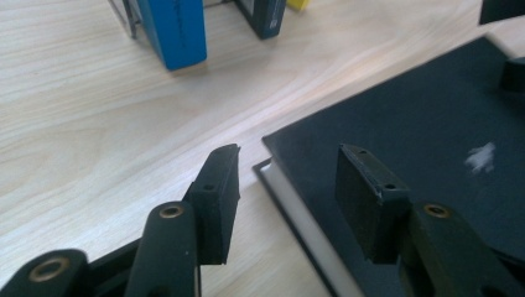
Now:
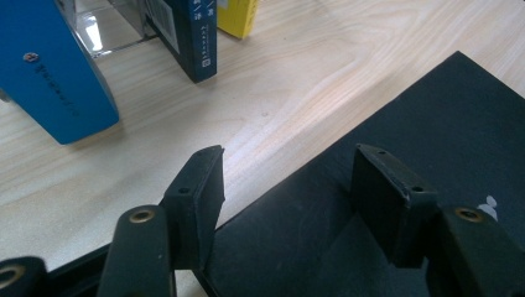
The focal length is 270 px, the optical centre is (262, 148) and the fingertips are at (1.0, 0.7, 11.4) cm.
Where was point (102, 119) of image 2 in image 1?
[197, 54]
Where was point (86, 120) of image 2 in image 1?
[188, 53]
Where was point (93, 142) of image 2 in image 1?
[186, 73]
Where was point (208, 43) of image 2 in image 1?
[279, 6]
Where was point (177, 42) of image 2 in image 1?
[253, 3]
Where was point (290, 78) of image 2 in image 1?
[337, 46]
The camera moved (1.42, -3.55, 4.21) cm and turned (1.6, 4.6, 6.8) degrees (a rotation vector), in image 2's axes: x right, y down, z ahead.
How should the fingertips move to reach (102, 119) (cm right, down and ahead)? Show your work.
Match in image 1: (197, 54)
Lens distortion: small
Without the rotation = (197, 54) rotated by (-1.6, -4.6, -6.8) degrees = (164, 70)
Shift in x = 164 − 102 = 62 px
Pixels from centre = 164 − 262 = -98 px
Depth = (focal length × move right − pixels from centre × move ahead) ÷ shift = (270 × 1.42 − (-98) × 4.21) ÷ 62 = (383.4 − (-412.58)) ÷ 62 = 795.98 ÷ 62 = 12.8 cm
Right of the camera = (x − centre x) × depth ÷ focal length = (102 − 262) × 12.8 ÷ 270 = -7.6 cm
Down from the camera = (y − centre y) × depth ÷ focal length = (119 − 148) × 12.8 ÷ 270 = -1.4 cm
Offset = (right, down, depth) − fingertips = (-7.6, -1.4, 12.8) − (1.0, 0.7, 11.4) = (-8.6, -2.1, 1.4) cm
Is that point where the fingertips would close? no
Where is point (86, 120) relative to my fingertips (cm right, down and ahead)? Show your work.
Match in image 1: (188, 53)
Lens distortion: small
Without the rotation = (188, 53) rotated by (-1.6, -4.6, -6.8) degrees = (154, 70)
Shift in x = 154 − 86 = 68 px
Pixels from centre = 154 − 262 = -108 px
Depth = (focal length × move right − pixels from centre × move ahead) ÷ shift = (270 × 1.42 − (-108) × 4.21) ÷ 68 = (383.4 − (-454.68)) ÷ 68 = 838.08 ÷ 68 = 12.3 cm
Right of the camera = (x − centre x) × depth ÷ focal length = (86 − 262) × 12.3 ÷ 270 = -8.0 cm
Down from the camera = (y − centre y) × depth ÷ focal length = (120 − 148) × 12.3 ÷ 270 = -1.3 cm
Offset = (right, down, depth) − fingertips = (-8.0, -1.3, 12.3) − (1.0, 0.7, 11.4) = (-9.0, -2.0, 0.9) cm
Is that point where the fingertips would close? no
